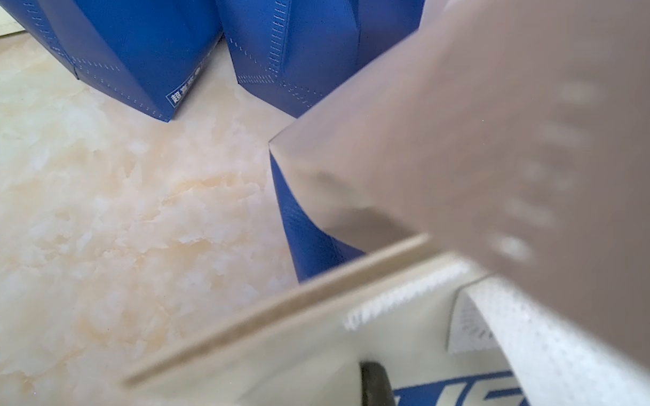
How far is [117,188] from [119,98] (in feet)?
0.233

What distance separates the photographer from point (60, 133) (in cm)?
32.3

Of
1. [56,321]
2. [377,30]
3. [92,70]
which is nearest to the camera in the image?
[377,30]

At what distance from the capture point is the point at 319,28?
0.194 m

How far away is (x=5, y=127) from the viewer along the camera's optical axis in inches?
12.87

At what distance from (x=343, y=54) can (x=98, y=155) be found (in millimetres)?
231

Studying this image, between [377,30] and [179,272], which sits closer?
[377,30]

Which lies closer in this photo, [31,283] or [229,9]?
[229,9]

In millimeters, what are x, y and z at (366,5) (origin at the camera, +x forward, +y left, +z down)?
(175, -21, -93)

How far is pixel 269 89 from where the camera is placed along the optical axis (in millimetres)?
270

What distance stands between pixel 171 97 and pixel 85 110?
0.391ft

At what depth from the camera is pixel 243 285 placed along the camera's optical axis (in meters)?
0.273

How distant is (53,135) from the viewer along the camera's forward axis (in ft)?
1.058

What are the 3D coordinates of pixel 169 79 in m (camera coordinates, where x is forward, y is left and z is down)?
(0.256, 0.106, -0.081)

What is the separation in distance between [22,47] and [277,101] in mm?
267

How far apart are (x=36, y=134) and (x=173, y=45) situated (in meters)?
0.168

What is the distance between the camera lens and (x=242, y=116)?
322 mm

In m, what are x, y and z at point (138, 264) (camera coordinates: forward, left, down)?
(0.281, 0.136, 0.042)

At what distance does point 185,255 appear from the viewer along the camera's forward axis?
282 mm

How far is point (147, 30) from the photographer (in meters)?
0.223

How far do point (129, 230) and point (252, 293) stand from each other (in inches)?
4.21

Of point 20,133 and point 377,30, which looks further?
point 20,133

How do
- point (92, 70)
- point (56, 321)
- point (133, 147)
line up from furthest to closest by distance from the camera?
1. point (133, 147)
2. point (56, 321)
3. point (92, 70)
